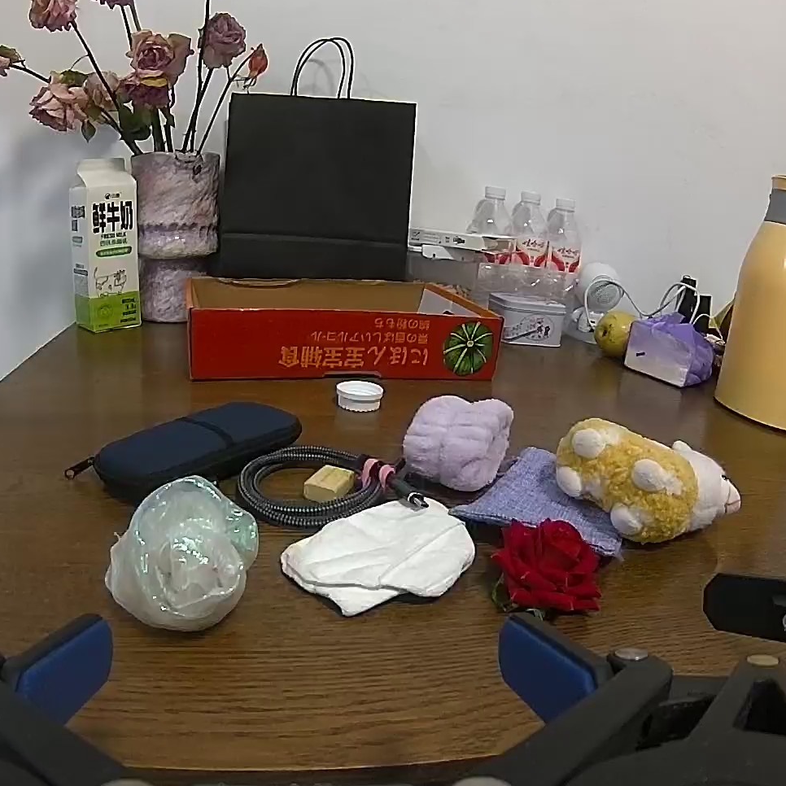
What width must the gripper clear to close on the plastic bag located at (x=180, y=564)? Reply in plain English.
Answer:
Somewhere near 5.4 centimetres.
the white cloth or the plastic bag located at (x=180, y=564) nearer to camera
Reply in plain English.
Answer:
The plastic bag is nearer the lens.
Estimate the camera's range to the red rose located at (x=546, y=560). Reply in plain English.
Answer:
Close to 27.8 centimetres.
